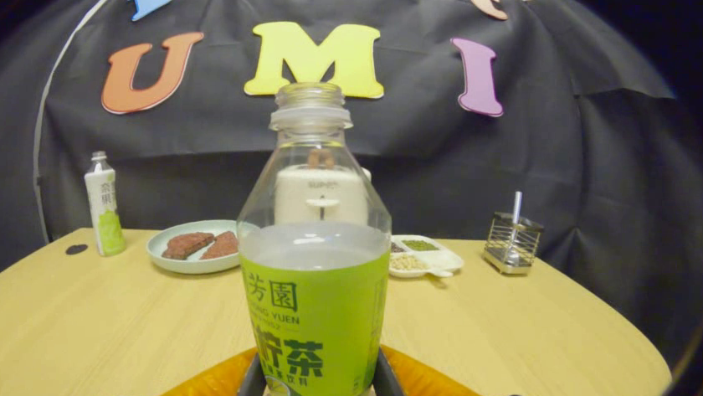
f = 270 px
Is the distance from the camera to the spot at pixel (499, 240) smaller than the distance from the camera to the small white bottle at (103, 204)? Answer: No.
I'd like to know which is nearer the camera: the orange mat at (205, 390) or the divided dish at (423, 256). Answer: The orange mat.
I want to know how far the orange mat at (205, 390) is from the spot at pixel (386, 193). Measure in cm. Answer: 60.0 cm.
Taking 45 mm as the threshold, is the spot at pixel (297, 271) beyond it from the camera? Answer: Yes.
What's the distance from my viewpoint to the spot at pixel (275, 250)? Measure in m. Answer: 0.087 m.
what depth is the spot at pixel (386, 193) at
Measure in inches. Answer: 25.4 in.
